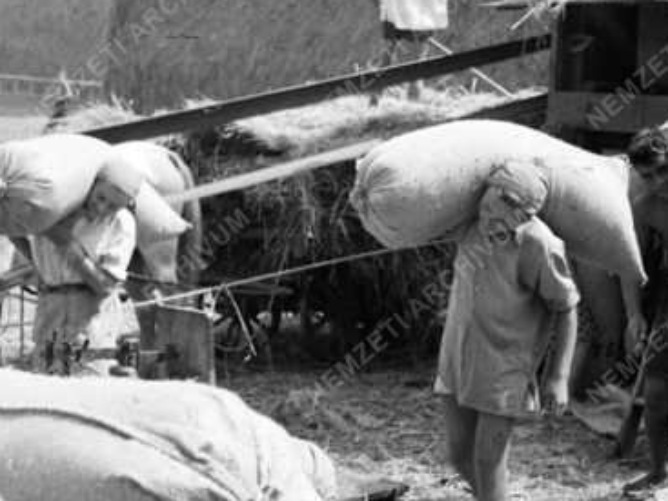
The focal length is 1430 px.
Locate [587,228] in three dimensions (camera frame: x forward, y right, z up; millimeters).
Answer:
(5529, 982, 85)

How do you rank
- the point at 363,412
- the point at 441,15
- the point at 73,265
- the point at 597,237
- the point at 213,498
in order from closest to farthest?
the point at 213,498 < the point at 597,237 < the point at 73,265 < the point at 363,412 < the point at 441,15

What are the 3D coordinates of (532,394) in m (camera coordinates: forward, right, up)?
(5.43, 0.75, -0.54)

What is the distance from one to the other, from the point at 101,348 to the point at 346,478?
1333 millimetres

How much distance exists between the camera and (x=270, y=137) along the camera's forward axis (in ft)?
31.7

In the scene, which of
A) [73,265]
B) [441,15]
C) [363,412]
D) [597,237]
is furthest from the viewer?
[441,15]

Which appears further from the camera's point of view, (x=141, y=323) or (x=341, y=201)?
(x=341, y=201)

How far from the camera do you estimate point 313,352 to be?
9.99 metres

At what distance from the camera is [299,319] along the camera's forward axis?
10627 millimetres

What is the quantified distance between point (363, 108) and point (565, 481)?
3.74 m

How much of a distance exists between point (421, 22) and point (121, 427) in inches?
362

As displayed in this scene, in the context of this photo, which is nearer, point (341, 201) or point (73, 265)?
point (73, 265)

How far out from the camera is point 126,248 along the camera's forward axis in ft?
22.2

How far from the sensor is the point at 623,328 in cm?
737

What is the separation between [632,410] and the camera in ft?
24.4

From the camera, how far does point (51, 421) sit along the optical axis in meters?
2.55

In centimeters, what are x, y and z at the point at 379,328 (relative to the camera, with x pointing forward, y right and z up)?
(952, 30, -52)

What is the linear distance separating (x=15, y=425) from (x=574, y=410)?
19.3 feet

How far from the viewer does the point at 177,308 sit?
648 centimetres

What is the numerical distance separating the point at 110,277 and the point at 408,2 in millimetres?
5370

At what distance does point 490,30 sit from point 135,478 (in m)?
14.5

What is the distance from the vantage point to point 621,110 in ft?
28.7

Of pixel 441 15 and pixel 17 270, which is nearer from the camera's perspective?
pixel 17 270
